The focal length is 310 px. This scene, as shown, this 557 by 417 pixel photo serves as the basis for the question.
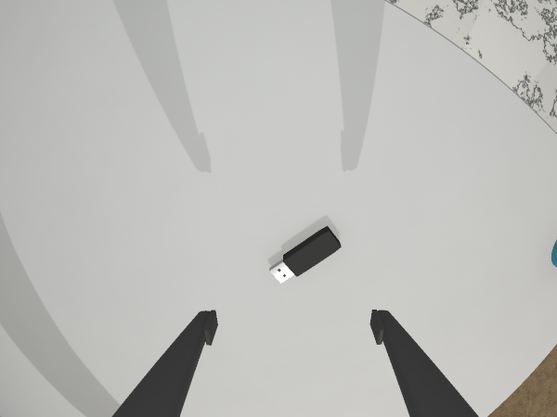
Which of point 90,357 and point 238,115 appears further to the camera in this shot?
point 90,357

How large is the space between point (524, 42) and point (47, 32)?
1238 millimetres

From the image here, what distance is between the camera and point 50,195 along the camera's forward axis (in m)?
0.192

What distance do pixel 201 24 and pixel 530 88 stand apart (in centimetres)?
115.1

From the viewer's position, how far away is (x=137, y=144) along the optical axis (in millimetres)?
178

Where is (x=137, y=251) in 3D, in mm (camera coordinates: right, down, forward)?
(-99, 30, 202)

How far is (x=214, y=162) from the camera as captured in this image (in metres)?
0.180

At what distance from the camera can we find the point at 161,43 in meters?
0.158

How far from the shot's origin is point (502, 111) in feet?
0.524

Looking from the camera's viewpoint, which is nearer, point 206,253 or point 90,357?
point 206,253

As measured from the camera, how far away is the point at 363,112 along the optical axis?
0.548 ft

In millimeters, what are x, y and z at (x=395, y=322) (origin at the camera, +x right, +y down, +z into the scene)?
(49, 49, 119)

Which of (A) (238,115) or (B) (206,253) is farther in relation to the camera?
(B) (206,253)

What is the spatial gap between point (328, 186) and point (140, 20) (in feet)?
0.509

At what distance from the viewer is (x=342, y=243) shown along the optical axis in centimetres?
19.3

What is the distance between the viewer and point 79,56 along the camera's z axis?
0.160 meters

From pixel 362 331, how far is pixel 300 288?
0.206ft
